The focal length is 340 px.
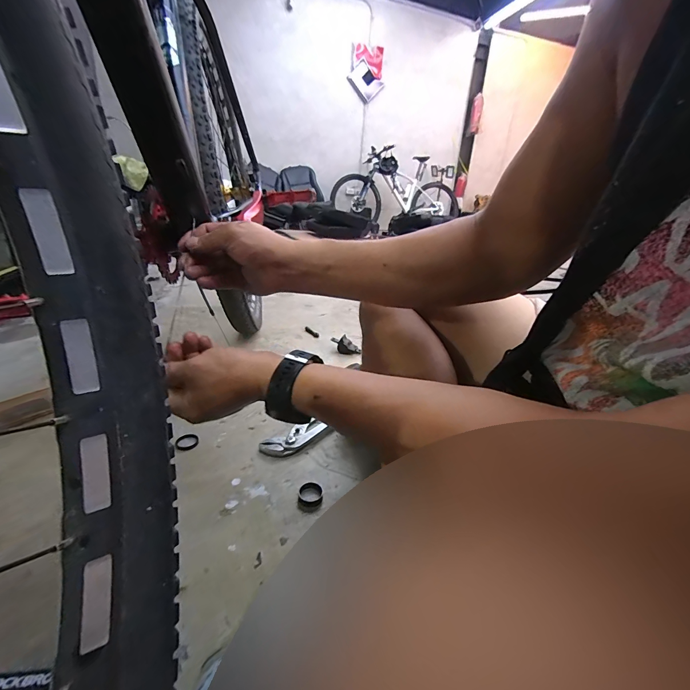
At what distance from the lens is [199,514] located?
1.342 ft

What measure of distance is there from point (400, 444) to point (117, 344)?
18.8 cm

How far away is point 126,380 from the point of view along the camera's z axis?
0.193 metres

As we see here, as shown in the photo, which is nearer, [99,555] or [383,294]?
[99,555]

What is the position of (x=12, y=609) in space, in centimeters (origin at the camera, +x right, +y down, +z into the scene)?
(-30.3, 24.2, 30.8)

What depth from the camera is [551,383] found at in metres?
0.311

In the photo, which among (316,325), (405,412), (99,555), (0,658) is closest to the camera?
(99,555)

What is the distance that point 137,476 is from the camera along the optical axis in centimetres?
19.4

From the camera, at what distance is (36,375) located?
0.689m

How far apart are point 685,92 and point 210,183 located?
0.552 m

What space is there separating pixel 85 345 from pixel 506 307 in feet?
1.480

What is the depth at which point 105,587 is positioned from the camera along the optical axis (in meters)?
0.165

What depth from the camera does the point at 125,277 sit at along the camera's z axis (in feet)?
0.642

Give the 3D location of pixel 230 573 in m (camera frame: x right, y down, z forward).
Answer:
(-0.118, 0.235, 0.346)

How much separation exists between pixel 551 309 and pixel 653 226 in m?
0.109

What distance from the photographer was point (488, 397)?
0.826 feet

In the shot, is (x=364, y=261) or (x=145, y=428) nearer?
(x=145, y=428)

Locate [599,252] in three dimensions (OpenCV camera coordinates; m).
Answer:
(0.182, -0.067, 0.241)

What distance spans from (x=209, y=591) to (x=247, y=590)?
3.7 centimetres

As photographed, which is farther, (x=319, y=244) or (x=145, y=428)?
(x=319, y=244)

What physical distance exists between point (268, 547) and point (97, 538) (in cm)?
24.5

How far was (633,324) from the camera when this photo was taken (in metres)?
0.245

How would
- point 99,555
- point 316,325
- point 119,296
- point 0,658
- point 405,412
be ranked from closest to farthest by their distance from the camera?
point 99,555, point 119,296, point 405,412, point 0,658, point 316,325
